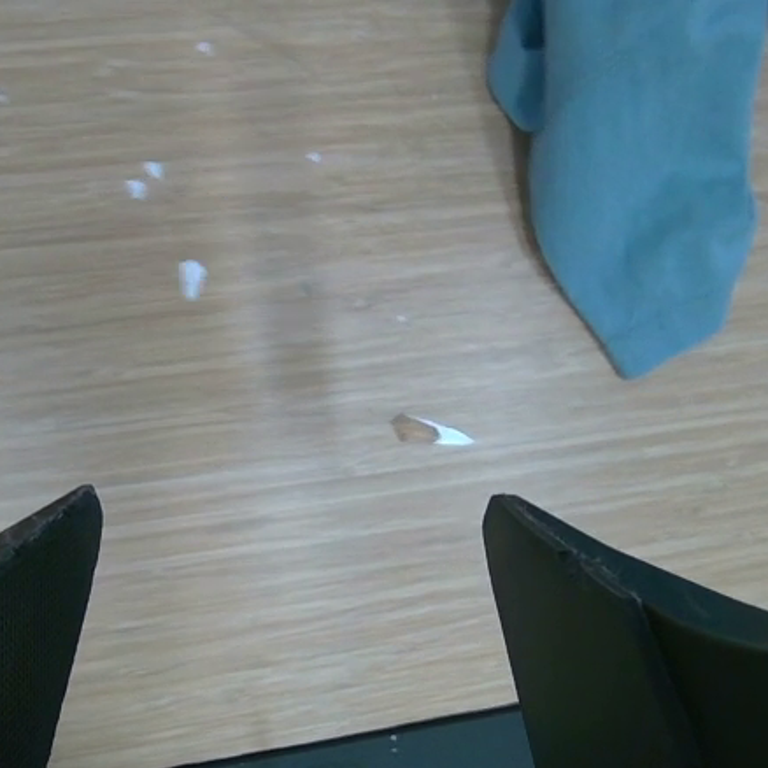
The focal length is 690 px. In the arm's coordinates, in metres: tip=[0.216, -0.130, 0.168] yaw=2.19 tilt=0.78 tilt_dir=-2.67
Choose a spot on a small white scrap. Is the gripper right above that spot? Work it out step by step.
Small white scrap: at (193, 272)
Going straight down, the gripper lands at: (251, 428)
Offset right in the image: about -0.024 m
Offset up in the image: about 0.065 m
Image right, in the arm's axes = (cos(yaw), sin(yaw)) = (cos(2.19), sin(2.19)) = (-0.580, 0.814)
Image up, in the arm's axes = (-sin(yaw), cos(yaw)) = (-0.814, -0.580)
Move = offset right * image right + offset up * image up = -0.024 * (-0.580, 0.814) + 0.065 * (-0.814, -0.580) = (-0.039, -0.057) m
Goal = tip + move = (0.216, -0.130) + (-0.039, -0.057) = (0.177, -0.187) m
Length of the move = sqrt((-0.039)^2 + (-0.057)^2) = 0.069 m
Lined up (within 0.02 m)? 0.069 >= 0.02, so no
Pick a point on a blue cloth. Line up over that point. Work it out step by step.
Blue cloth: at (633, 92)
Going straight down, the gripper lands at: (251, 428)
Offset right in the image: about 0.141 m
Offset up in the image: about 0.131 m
Image right, in the arm's axes = (cos(yaw), sin(yaw)) = (cos(2.19), sin(2.19)) = (-0.580, 0.814)
Image up, in the arm's axes = (-sin(yaw), cos(yaw)) = (-0.814, -0.580)
Move = offset right * image right + offset up * image up = 0.141 * (-0.580, 0.814) + 0.131 * (-0.814, -0.580) = (-0.188, 0.039) m
Goal = tip + move = (0.216, -0.130) + (-0.188, 0.039) = (0.028, -0.091) m
Length of the move = sqrt((-0.188)^2 + 0.039^2) = 0.192 m
Lined up before moving (within 0.02 m)? 0.192 >= 0.02, so no
